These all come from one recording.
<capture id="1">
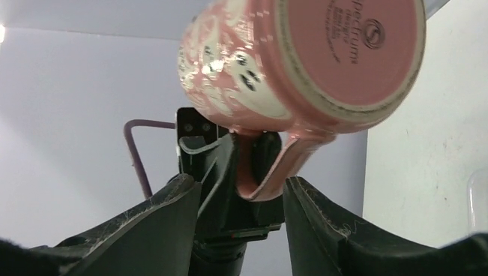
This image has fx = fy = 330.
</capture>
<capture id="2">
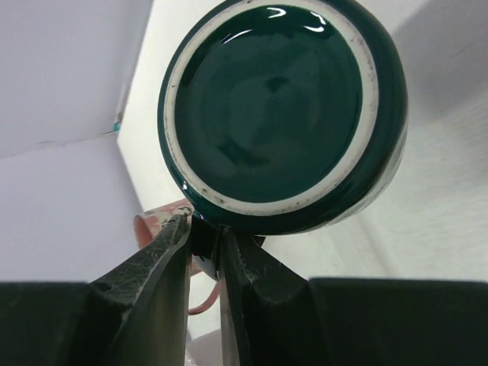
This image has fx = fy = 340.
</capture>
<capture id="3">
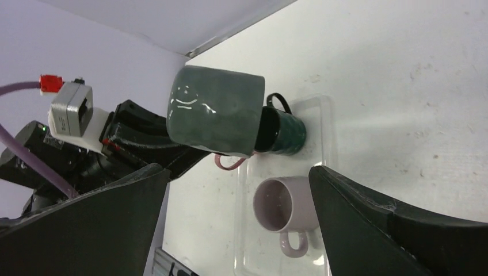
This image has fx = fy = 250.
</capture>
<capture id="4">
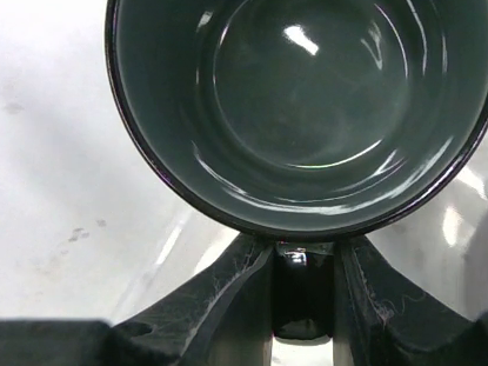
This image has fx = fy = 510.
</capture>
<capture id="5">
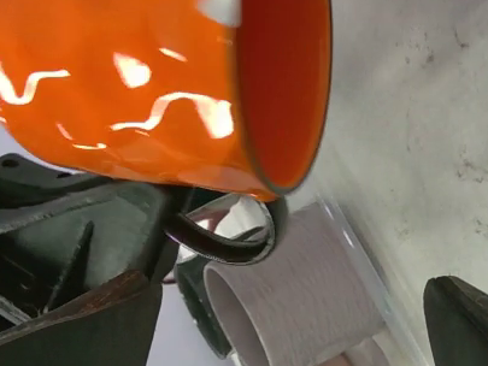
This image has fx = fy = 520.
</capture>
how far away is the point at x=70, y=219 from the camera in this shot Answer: 20.8 cm
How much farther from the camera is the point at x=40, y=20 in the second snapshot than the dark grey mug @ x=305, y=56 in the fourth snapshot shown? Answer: 30.4 cm
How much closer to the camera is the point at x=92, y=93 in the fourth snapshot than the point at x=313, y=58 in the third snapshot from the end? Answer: 22.3 cm
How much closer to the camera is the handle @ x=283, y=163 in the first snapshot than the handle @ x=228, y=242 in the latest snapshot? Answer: 3.3 cm
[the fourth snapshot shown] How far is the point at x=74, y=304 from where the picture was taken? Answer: 28.5 cm
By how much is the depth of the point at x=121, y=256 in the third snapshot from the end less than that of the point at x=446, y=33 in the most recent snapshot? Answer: 10.9 cm
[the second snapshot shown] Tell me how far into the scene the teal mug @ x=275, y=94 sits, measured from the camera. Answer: 11.5 cm
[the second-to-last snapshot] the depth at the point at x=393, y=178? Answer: 11.9 cm
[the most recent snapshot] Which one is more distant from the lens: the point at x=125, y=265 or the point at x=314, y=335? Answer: The point at x=314, y=335
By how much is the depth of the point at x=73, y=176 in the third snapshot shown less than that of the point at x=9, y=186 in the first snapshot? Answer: 47.0 cm
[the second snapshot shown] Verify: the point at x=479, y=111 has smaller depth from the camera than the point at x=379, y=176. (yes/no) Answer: No
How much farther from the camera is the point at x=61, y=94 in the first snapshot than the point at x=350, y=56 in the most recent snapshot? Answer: 54.0 cm
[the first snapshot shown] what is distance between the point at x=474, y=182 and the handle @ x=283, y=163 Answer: 35.4 cm
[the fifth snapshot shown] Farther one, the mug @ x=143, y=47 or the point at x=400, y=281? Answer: The point at x=400, y=281
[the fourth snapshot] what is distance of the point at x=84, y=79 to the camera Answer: 29.4 cm
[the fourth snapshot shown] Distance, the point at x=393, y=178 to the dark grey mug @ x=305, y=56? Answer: 4.3 cm
